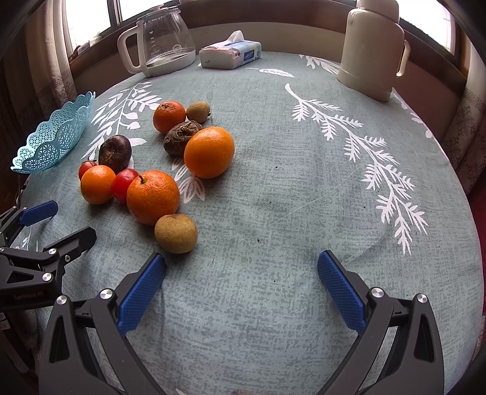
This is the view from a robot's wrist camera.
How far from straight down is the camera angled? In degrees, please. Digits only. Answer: 35
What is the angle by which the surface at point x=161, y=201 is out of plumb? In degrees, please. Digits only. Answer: 36
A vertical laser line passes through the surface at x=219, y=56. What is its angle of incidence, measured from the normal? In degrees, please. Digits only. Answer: 87
